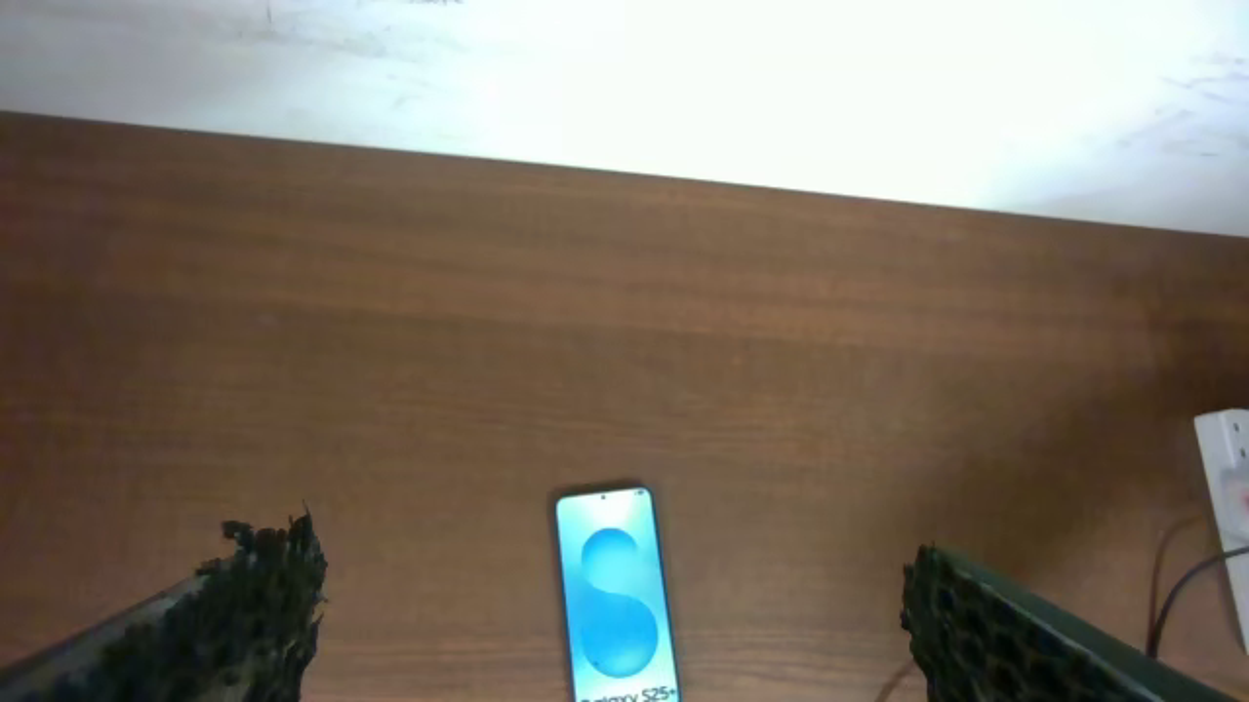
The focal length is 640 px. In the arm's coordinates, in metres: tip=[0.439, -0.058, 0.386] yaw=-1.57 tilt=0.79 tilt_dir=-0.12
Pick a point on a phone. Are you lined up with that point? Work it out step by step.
Phone: at (621, 656)
Spot straight below the gripper: (553, 568)
Gap right in the image ≈ 0.050 m
Gap up in the image ≈ -0.059 m
Image right, in the arm's axes = (cos(yaw), sin(yaw)) = (cos(-1.57), sin(-1.57)) = (0.001, -1.000)
Image up, in the arm's axes = (-sin(yaw), cos(yaw)) = (1.000, 0.001)
Move = gap right * image right + gap up * image up = 0.050 * (0.001, -1.000) + (-0.059) * (1.000, 0.001) = (-0.059, -0.050) m
New position = tip + move = (0.439, -0.058) + (-0.059, -0.050) = (0.380, -0.108) m
Length of the move = sqrt((-0.059)^2 + (-0.050)^2) = 0.077 m
Lined up (within 0.02 m)? 0.077 >= 0.02, so no
